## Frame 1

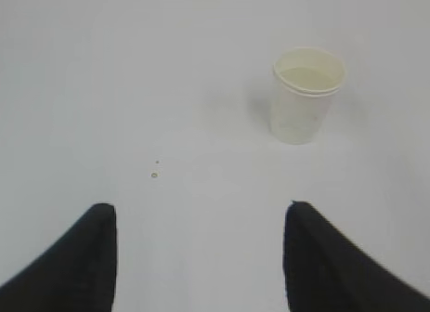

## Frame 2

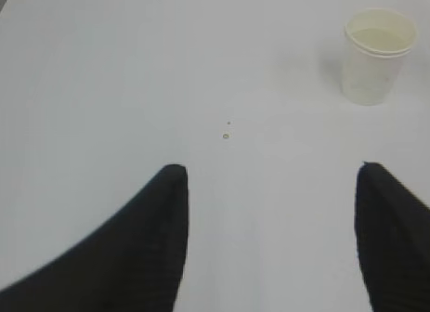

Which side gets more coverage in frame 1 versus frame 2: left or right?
Right
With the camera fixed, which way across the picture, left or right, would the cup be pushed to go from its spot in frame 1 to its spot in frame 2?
Right
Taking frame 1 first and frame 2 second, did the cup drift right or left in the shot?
Right
